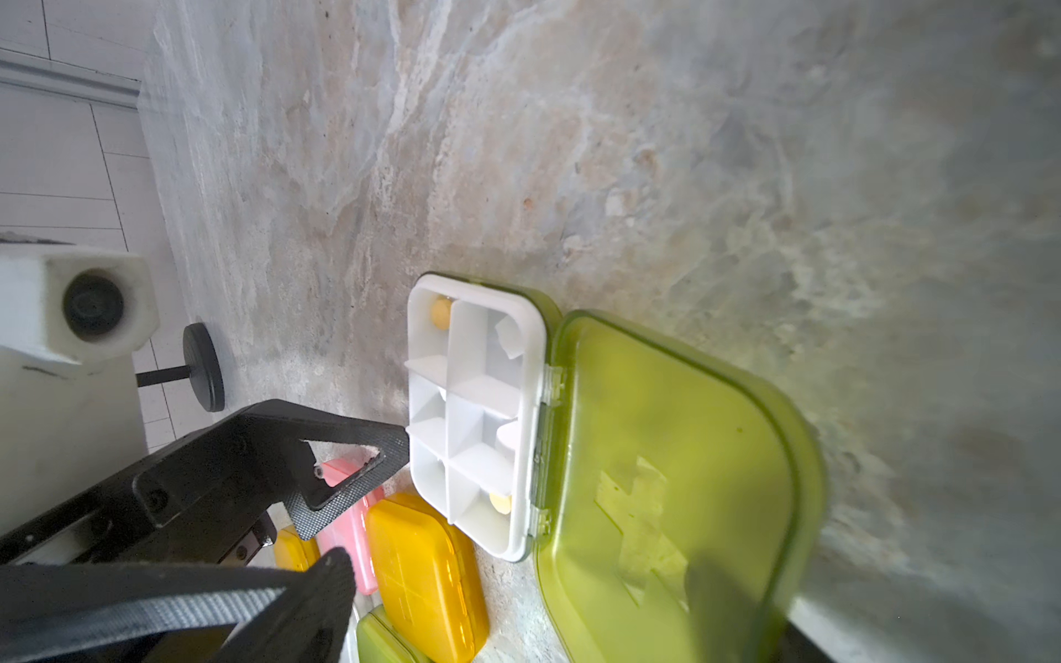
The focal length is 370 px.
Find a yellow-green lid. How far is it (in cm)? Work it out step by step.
Position in the image: (679, 495)
Edges: (538, 483), (823, 509)
Size in the image = sqrt((823 - 538)**2 + (509 - 483)**2) = 286 px
True size ~ 7.9 cm
Distance from the camera = focal length * true size / size in the image = 370 * 7.9 / 286 = 10.2 cm
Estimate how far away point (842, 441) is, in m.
0.081
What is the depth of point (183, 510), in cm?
14.8
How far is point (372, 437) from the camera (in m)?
0.188
